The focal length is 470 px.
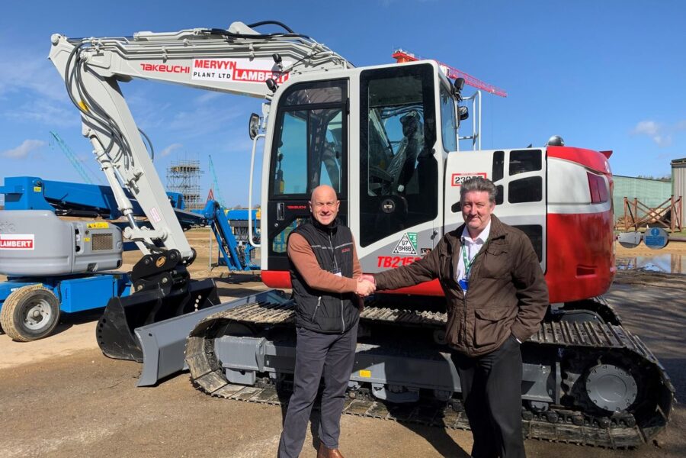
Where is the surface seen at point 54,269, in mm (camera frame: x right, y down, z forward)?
(-4298, 608, 7012)

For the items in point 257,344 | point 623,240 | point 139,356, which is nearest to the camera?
point 257,344

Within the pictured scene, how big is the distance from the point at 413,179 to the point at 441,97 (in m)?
0.80

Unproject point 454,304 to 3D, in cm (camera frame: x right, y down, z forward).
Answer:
(66, 44, 277)

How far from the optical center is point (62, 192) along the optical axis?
24.5ft

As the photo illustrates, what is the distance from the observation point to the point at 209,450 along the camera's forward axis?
3.51m

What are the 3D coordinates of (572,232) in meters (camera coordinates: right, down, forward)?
(1.73, 0.03, 3.55)

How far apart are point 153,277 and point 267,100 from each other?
2.54m

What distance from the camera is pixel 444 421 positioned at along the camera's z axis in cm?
385

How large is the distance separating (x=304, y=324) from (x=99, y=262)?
5.96 meters

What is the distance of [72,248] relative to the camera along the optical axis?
23.6 ft

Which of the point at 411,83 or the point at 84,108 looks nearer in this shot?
the point at 411,83

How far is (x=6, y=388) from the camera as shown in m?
4.87

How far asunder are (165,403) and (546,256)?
3586 millimetres

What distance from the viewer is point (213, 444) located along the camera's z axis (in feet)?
11.8

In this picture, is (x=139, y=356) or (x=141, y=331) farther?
(x=139, y=356)

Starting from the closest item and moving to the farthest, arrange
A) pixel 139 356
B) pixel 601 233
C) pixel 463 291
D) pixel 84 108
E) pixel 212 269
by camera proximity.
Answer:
pixel 463 291 < pixel 601 233 < pixel 139 356 < pixel 84 108 < pixel 212 269

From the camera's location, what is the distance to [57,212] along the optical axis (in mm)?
7609

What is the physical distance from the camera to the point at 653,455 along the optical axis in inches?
133

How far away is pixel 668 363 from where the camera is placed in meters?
5.44

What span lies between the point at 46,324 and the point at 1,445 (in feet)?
12.3

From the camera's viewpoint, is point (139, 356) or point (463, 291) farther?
point (139, 356)

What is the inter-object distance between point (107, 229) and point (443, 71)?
6106 millimetres
